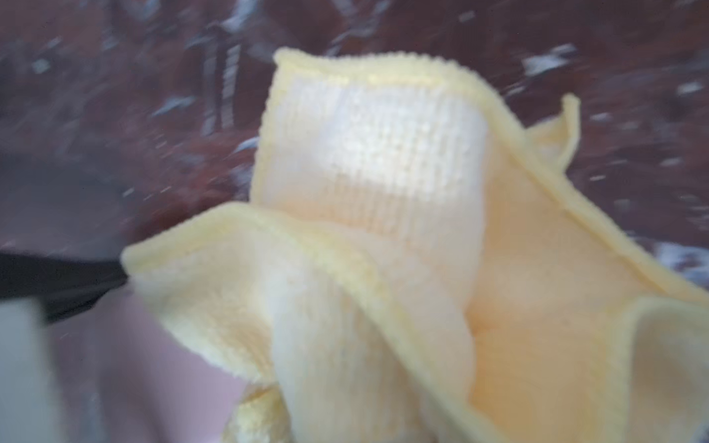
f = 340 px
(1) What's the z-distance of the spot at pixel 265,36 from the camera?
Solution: 5.3 inches, roughly.
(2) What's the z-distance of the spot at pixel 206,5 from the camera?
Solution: 5.3 inches, roughly.
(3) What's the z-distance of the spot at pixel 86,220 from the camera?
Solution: 6.7 inches, roughly.
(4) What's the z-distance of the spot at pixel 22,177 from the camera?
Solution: 6.6 inches, roughly.
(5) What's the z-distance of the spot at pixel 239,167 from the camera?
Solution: 6.0 inches, roughly.
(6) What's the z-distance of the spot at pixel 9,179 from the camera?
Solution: 6.7 inches, roughly.
